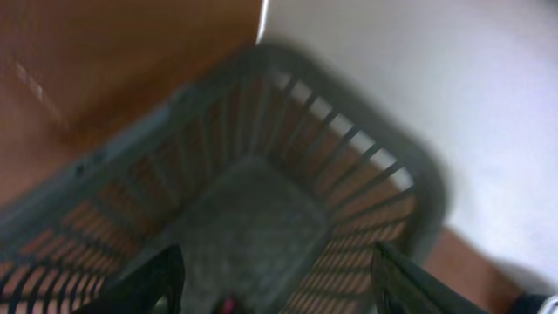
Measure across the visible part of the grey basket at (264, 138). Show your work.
Actual size ≈ 38.0 cm
Edges: (52, 178), (439, 178)
Size in the image = 439 - 52 = 387 px
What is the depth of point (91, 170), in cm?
25.7
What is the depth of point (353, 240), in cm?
42.5
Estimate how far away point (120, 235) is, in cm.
37.7
